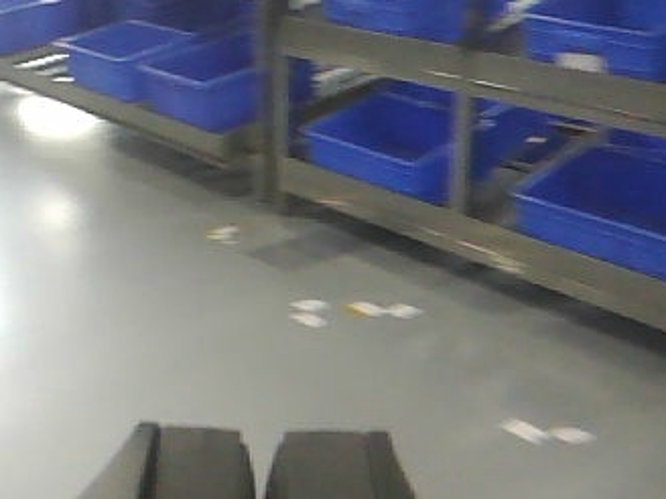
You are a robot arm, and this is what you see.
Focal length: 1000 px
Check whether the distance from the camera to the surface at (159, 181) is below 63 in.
no

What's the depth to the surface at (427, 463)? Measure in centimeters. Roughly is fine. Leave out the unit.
178

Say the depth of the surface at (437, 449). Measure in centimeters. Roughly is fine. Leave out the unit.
183

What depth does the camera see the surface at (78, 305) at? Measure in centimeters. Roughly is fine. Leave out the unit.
231

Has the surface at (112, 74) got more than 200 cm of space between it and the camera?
yes

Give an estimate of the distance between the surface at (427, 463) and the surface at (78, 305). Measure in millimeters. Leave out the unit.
961

